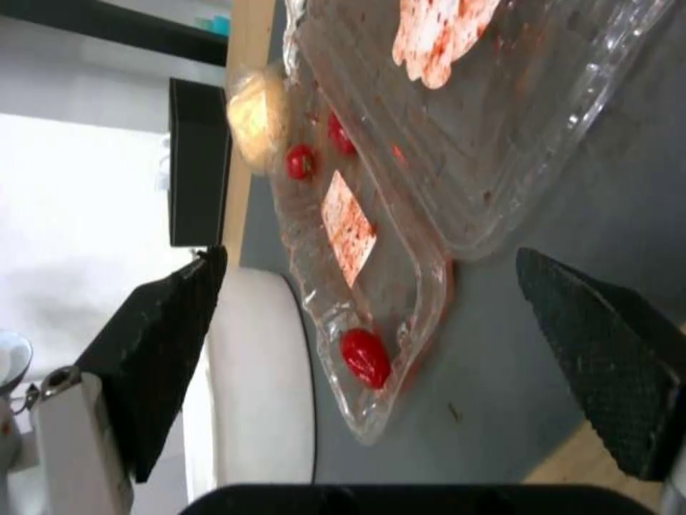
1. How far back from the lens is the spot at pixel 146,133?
66.2 centimeters
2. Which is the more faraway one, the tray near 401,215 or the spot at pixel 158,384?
the tray near 401,215
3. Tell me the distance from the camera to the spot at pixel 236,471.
24.3 centimeters
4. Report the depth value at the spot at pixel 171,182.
59.1 centimeters
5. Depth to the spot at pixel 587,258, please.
11.7 centimeters
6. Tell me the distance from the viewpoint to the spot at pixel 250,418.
25.2 centimeters
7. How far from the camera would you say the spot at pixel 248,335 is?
27.1 centimeters
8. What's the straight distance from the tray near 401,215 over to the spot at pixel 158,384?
13.5 centimeters
